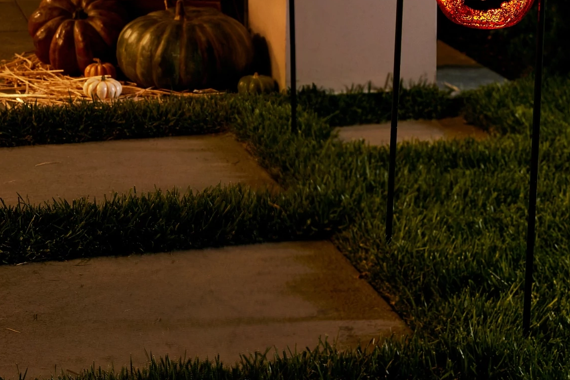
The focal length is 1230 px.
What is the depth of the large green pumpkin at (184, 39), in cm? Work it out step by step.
Opposite edges: (116, 49), (253, 48)
True span ≈ 39.4 cm
Span in the image = √((253 − 116)² + (49 − 48)²) = 137 px
Depth = focal length × true span / span in the image = 1230 × 39.4 / 137 = 353.7 cm
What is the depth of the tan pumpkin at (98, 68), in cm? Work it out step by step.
Opposite edges: (83, 71), (116, 71)
True span ≈ 9.8 cm
Span in the image = 116 − 83 = 33 px
Depth = focal length × true span / span in the image = 1230 × 9.8 / 33 = 365.3 cm
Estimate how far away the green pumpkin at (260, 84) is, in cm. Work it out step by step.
Opposite edges: (237, 84), (277, 84)
True span ≈ 11.4 cm
Span in the image = 277 − 237 = 40 px
Depth = focal length × true span / span in the image = 1230 × 11.4 / 40 = 350.6 cm
